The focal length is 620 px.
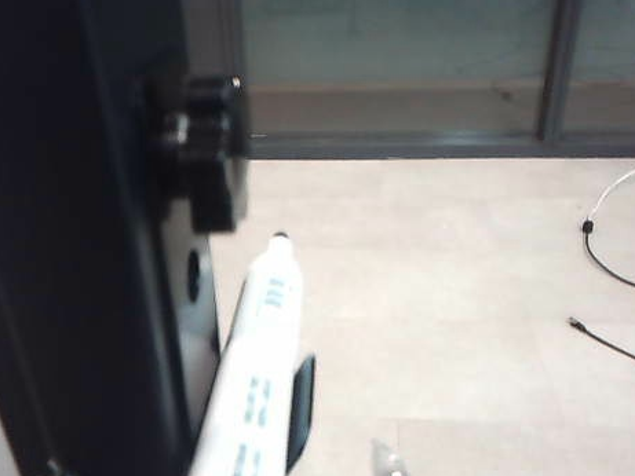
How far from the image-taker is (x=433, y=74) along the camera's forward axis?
6.598ft

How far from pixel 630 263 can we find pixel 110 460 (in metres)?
1.78

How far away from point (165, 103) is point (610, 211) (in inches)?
79.99

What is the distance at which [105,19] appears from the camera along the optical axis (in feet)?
0.22

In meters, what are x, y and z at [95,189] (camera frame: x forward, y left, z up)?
(0.073, 0.026, 0.006)

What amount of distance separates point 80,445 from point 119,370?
18mm

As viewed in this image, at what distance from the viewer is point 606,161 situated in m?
2.20

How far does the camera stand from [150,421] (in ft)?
0.31

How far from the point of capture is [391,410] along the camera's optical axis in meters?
1.23

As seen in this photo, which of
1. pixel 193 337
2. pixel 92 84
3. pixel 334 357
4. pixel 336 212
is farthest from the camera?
pixel 336 212

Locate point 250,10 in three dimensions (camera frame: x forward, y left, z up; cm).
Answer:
(192.4, 20.8, 70.2)

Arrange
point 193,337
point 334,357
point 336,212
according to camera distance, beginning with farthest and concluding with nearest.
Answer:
point 336,212, point 334,357, point 193,337

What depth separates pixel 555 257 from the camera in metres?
1.69

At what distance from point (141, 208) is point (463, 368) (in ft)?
4.34

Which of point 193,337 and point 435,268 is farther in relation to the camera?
point 435,268

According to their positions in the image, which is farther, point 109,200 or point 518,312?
point 518,312

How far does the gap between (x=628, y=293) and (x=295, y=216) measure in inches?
35.37

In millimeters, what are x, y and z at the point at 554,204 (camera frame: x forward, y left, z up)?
(1935, -713, 102)

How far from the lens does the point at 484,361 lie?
134.7 cm

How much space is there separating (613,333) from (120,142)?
1530mm

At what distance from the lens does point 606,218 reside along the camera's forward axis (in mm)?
1875

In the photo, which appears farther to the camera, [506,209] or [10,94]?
[506,209]

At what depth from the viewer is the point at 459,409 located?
4.033 ft
